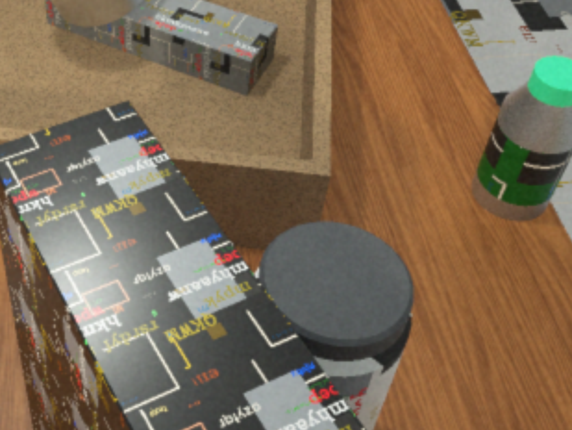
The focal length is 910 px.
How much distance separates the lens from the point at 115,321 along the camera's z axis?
28.0cm

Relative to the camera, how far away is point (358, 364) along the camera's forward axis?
1.269ft

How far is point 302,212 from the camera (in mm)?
560

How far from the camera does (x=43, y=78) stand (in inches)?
26.14

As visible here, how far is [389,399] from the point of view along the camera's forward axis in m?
0.535
